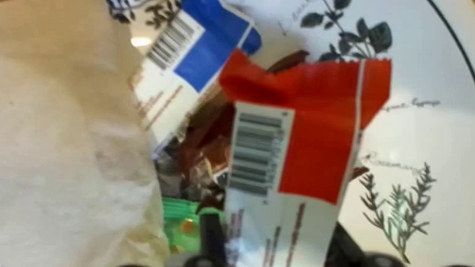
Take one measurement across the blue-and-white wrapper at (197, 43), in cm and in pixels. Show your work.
Physical size ≈ 6.6 cm
Edges: (139, 103), (233, 8)
Size in pixels = √((233 − 139)² + (103 − 8)²) = 134 px
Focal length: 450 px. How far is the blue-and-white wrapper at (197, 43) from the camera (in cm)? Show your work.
Depth = focal length × physical size / size in pixels = 450 × 6.6 / 134 = 22.2 cm
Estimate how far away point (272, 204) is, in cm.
14.9
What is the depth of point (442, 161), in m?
0.22
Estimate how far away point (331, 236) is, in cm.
14.7
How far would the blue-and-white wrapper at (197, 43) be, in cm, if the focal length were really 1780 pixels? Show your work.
Depth = focal length × physical size / size in pixels = 1780 × 6.6 / 134 = 87.7 cm
